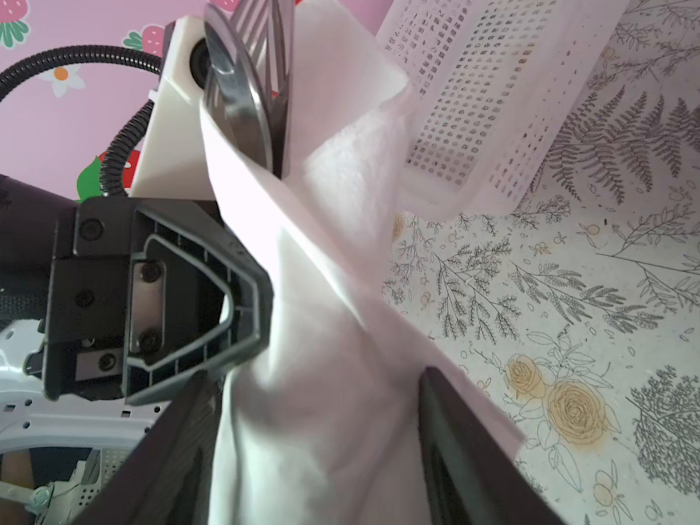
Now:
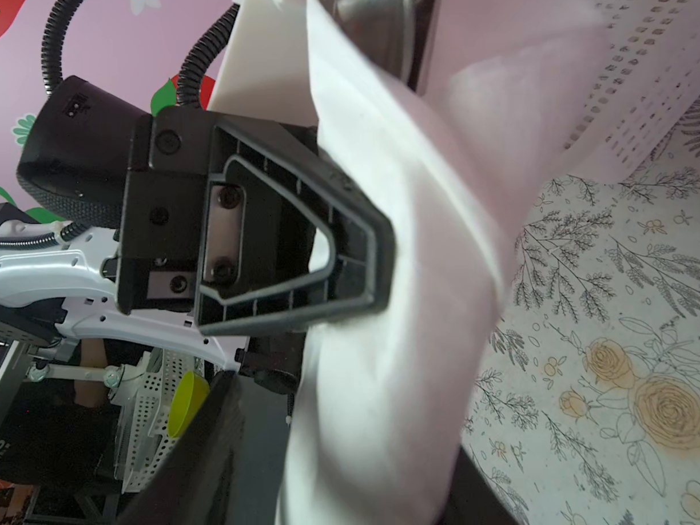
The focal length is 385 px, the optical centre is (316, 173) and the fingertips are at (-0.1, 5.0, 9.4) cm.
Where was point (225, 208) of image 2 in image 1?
[147, 282]
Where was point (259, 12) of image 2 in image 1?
[170, 109]
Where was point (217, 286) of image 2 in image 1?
[142, 355]
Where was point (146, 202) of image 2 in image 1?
[72, 287]
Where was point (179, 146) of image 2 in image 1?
[102, 232]
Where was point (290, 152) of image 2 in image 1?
[198, 227]
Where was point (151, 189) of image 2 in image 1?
[77, 274]
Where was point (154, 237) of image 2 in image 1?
[80, 319]
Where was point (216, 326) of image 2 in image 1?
[144, 393]
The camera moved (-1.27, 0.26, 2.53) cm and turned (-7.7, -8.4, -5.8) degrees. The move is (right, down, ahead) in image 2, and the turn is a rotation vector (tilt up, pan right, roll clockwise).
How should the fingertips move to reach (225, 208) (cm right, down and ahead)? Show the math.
Match in image 1: (147, 282)
Lens distortion: small
With the camera's turn undone = (147, 282) rotated by (7.7, 8.4, 5.8) degrees = (207, 210)
Disparity in x = 207 − 225 = -18 px
Pixels from centre = 207 − 316 = -109 px
Depth = (focal length × move right − pixels from centre × move ahead) ÷ disparity = (385 × (-1.27) − (-109) × 2.53) ÷ (-18) = (-488.95 − (-275.77)) ÷ (-18) = -213.18 ÷ (-18) = 11.8 cm
Right of the camera = (x − centre x) × depth ÷ focal length = (225 − 316) × 11.8 ÷ 385 = -2.8 cm
Down from the camera = (y − centre y) × depth ÷ focal length = (208 − 173) × 11.8 ÷ 385 = 1.1 cm
From the fingertips = (right, down, depth) − fingertips = (-2.8, 1.1, 11.8) − (-0.1, 5.0, 9.4) = (-2.7, -3.9, 2.4) cm
Would the fingertips close on that exact spot? no
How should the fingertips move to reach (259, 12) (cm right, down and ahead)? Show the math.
Match in image 1: (170, 109)
Lens distortion: small, but non-square pixels can throw off triangulation
Depth ≈ 13.7 cm
Right of the camera ≈ -2.0 cm
Down from the camera ≈ -5.3 cm
From the fingertips = (right, down, depth) − fingertips = (-2.0, -5.3, 13.7) − (-0.1, 5.0, 9.4) = (-1.9, -10.3, 4.3) cm
Would the fingertips close on that exact spot? no
